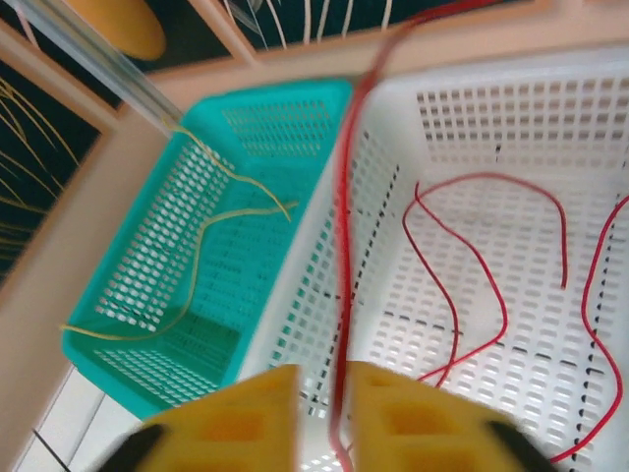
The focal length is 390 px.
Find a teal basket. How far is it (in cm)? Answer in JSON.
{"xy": [271, 133], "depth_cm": 49.3}
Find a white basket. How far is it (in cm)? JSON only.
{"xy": [543, 120], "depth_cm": 30.8}
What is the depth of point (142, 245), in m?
0.48
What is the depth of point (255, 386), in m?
0.08
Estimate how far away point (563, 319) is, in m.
0.29
